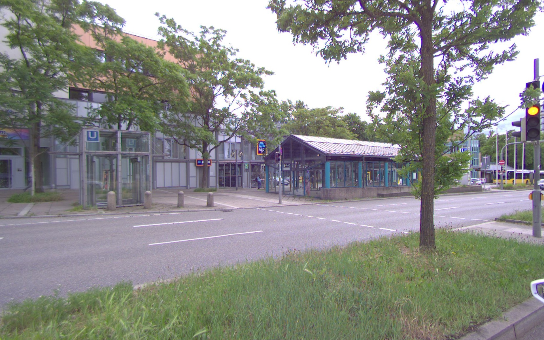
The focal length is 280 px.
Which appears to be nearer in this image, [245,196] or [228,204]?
[228,204]

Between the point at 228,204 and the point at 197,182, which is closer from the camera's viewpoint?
the point at 228,204

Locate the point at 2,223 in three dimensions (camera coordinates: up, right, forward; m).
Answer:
(-1.63, -8.88, 9.11)

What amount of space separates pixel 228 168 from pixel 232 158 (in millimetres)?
1193

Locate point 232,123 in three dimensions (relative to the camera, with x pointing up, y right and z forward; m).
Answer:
(4.80, -4.27, 28.63)

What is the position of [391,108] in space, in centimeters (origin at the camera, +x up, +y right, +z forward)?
(98, 187, 446)

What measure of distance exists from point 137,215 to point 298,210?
649cm

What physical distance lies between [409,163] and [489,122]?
47.0 inches

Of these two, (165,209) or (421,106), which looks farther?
(165,209)

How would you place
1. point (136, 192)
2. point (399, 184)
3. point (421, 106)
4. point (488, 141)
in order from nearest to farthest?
point (421, 106), point (136, 192), point (399, 184), point (488, 141)

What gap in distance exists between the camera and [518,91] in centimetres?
399

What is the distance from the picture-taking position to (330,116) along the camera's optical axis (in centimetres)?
3311

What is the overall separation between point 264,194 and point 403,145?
15.8 meters

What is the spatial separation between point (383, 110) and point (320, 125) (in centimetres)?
2792

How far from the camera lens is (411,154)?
15.5 ft

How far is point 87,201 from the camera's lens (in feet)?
42.1

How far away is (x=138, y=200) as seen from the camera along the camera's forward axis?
14247 millimetres

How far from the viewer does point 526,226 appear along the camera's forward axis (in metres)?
7.83

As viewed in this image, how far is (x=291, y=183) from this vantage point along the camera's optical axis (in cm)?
2158

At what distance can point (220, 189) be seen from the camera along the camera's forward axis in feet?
85.0

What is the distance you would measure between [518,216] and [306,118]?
24.1m

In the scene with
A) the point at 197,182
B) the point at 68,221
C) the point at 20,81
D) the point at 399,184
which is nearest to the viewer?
the point at 68,221

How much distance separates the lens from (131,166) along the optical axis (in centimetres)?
1455
